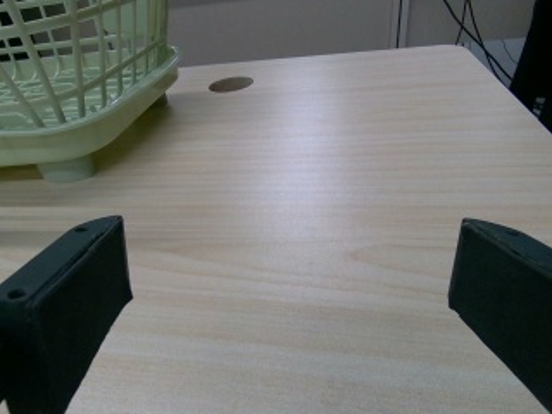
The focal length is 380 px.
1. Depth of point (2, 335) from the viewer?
About 6 centimeters.
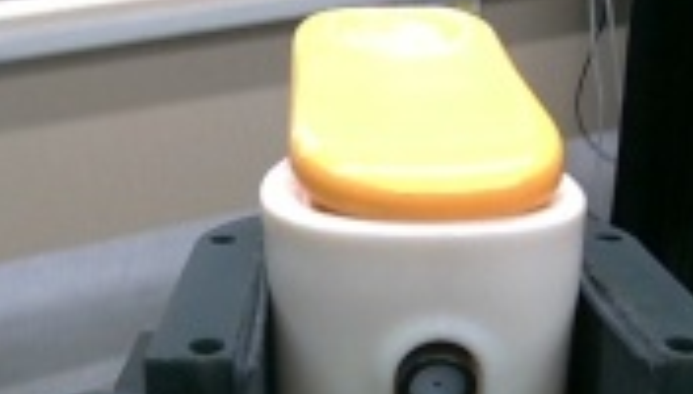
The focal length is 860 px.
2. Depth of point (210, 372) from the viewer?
About 7 centimeters.
